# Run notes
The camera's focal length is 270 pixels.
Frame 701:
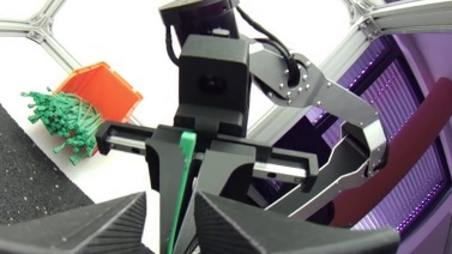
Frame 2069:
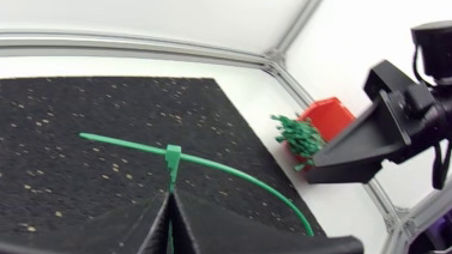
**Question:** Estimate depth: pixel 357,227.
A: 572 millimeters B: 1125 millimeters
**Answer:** A

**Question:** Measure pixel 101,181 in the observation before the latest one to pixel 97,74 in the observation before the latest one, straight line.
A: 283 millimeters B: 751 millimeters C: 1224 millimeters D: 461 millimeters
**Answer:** A

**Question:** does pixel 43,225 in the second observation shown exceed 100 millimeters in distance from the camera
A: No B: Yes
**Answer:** B

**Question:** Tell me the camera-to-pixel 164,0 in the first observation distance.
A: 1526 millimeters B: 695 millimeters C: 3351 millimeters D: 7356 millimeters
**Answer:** B

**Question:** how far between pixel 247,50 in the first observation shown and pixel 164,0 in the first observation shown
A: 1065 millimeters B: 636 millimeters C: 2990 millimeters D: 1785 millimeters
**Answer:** B

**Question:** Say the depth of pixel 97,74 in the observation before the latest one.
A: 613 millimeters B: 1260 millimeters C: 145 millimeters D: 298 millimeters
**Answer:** A

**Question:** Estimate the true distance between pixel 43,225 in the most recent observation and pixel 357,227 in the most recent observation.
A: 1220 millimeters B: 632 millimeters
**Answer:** B

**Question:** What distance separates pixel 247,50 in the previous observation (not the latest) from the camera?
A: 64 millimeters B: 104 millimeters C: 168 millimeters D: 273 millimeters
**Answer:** C

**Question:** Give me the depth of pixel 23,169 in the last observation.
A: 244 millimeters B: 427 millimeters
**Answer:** A

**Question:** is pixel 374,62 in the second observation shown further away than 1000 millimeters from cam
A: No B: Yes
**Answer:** A

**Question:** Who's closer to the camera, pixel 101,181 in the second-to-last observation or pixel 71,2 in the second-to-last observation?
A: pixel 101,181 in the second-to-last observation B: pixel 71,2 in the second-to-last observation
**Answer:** A

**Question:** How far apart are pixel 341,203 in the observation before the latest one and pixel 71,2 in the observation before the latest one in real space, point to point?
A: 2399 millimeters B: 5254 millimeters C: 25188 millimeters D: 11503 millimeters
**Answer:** A

